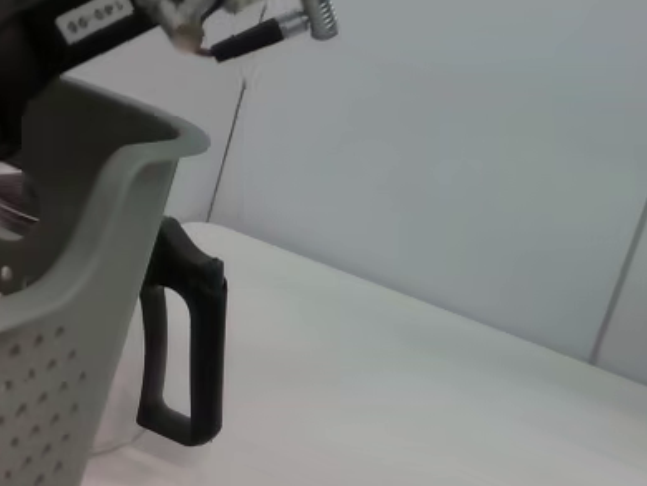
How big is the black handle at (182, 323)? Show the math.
True size ≈ 10.3 cm
Opposite edges: (180, 443), (185, 234)
Size in pixels = √((185 − 180)² + (443 − 234)²) = 209 px
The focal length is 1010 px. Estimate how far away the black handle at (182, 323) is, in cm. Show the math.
Depth = focal length × true size ÷ size in pixels = 1010 × 10.3 ÷ 209 = 49.8 cm
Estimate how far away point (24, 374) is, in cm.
26.7
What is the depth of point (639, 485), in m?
0.677
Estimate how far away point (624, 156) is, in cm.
88.3
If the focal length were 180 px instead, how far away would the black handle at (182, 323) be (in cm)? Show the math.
Depth = focal length × true size ÷ size in pixels = 180 × 10.3 ÷ 209 = 8.9 cm
